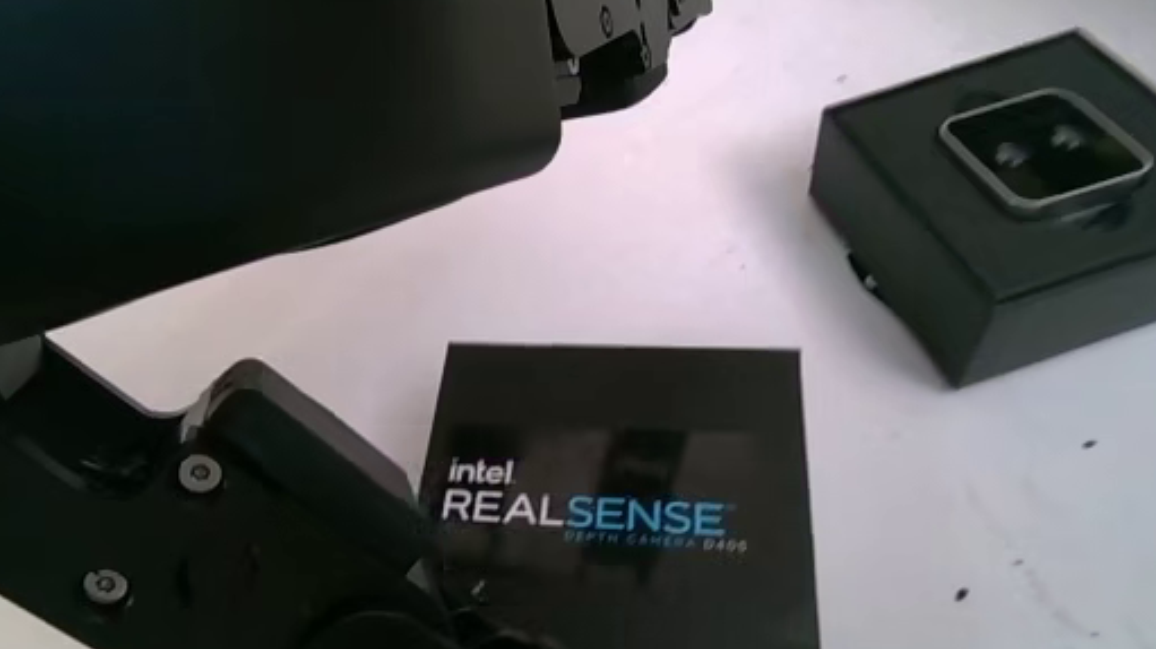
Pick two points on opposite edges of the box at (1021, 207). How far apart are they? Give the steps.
Physical span ~ 8.5 cm
Edges: (976, 64), (1066, 349)
Span in the image = sqrt((1066 - 976)**2 + (349 - 64)**2) = 299 px
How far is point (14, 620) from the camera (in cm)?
24.0
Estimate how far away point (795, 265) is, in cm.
27.5
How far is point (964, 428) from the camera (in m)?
0.241
